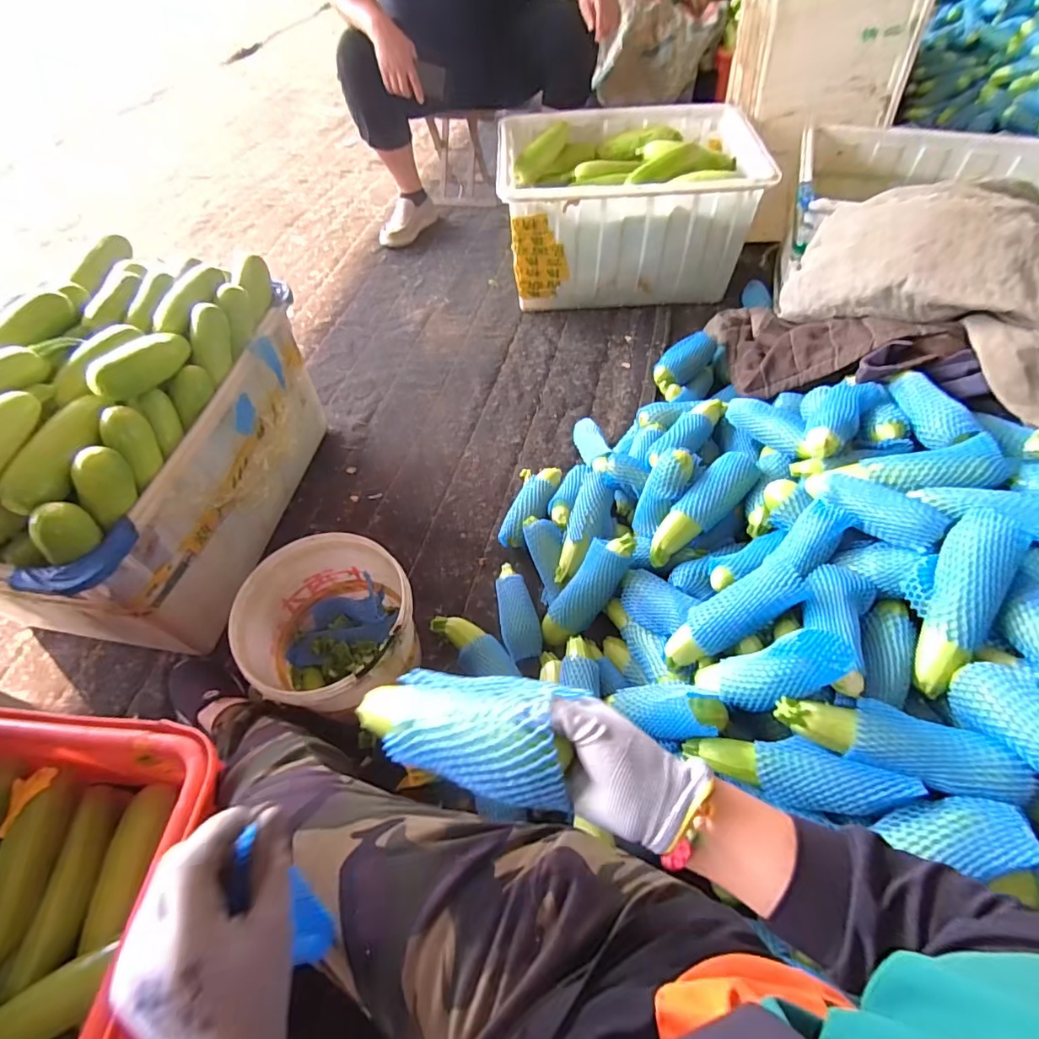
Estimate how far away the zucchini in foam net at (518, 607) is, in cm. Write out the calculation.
Edges: (508, 563), (526, 661)
Physical span ~ 18.9 cm
Span in the image = sqrt((526 - 508)**2 + (661 - 563)**2) = 100 px
Focal length ~ 530 px
Distance = focal length * physical span / span in the image = 530 * 18.9 / 100 = 100.2 cm
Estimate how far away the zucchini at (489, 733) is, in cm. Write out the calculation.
Edges: (358, 719), (569, 755)
Physical span ~ 18.1 cm
Span in the image = sqrt((569 - 358)**2 + (755 - 719)**2) = 214 px
Distance = focal length * physical span / span in the image = 530 * 18.1 / 214 = 44.8 cm
